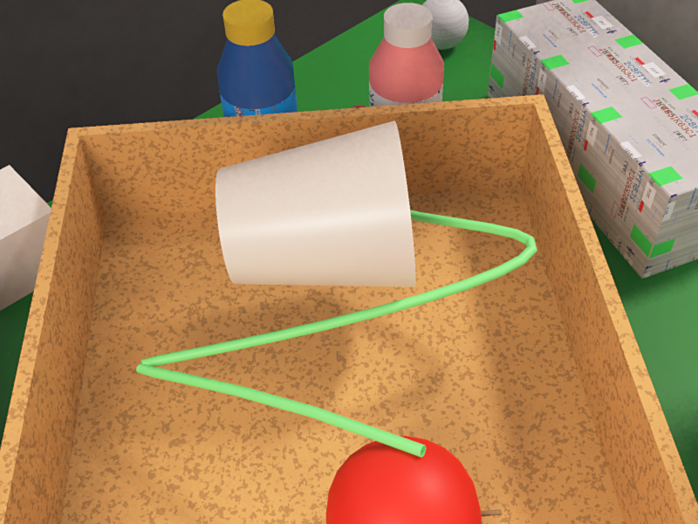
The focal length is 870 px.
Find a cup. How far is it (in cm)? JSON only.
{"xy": [319, 214], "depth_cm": 42.5}
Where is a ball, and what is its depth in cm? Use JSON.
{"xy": [448, 22], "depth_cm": 68.2}
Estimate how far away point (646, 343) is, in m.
0.511
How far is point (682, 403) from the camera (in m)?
0.483
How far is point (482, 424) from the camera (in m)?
0.474
